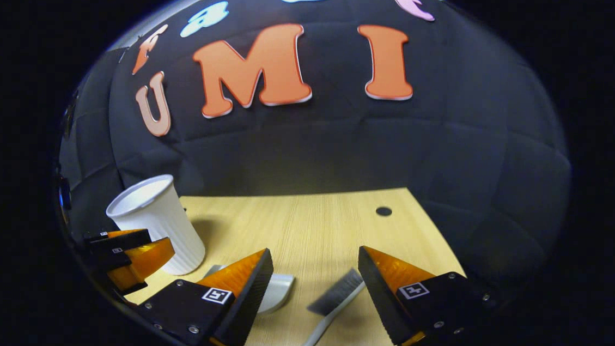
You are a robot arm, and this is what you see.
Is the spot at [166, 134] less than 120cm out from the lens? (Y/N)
Y

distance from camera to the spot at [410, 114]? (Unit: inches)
17.1in

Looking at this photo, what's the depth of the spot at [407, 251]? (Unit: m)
0.321m

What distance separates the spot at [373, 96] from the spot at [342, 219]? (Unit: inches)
16.3in

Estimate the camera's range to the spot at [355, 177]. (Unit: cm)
57.8cm

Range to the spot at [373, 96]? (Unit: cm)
42.3cm

